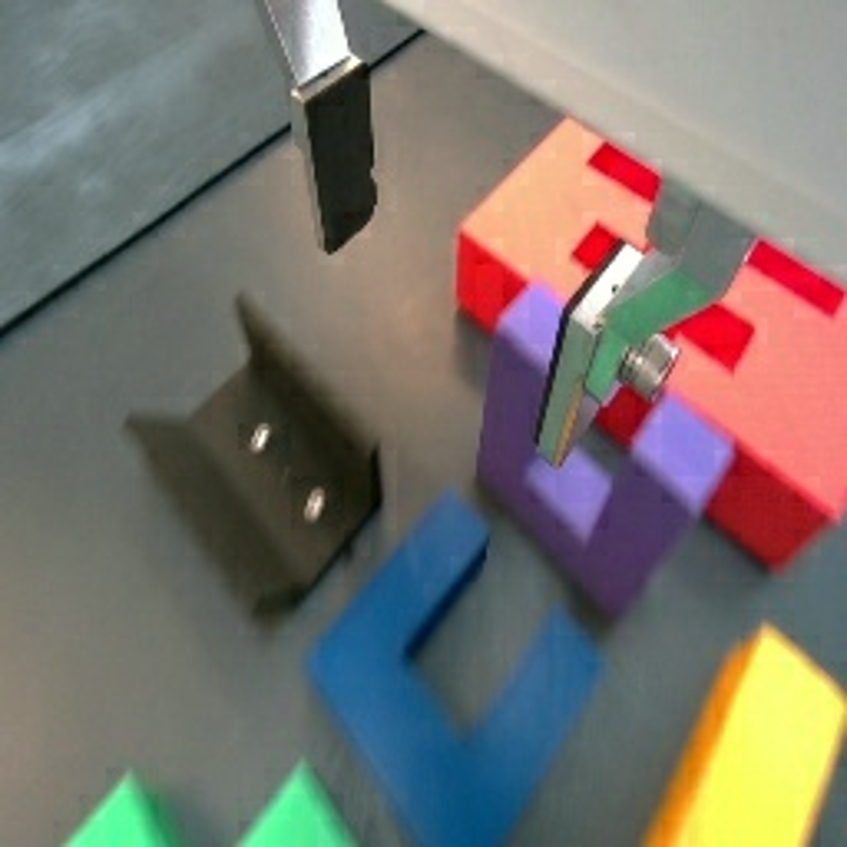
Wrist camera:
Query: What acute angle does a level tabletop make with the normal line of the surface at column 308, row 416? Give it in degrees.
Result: Approximately 4 degrees.
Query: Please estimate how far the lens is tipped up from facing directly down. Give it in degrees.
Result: Approximately 34 degrees.
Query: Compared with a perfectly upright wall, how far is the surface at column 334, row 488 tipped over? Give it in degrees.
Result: Approximately 88 degrees.
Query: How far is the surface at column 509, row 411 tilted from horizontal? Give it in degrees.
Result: Approximately 90 degrees.
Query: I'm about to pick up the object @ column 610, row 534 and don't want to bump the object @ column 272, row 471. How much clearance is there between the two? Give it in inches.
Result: Approximately 2.2 inches.
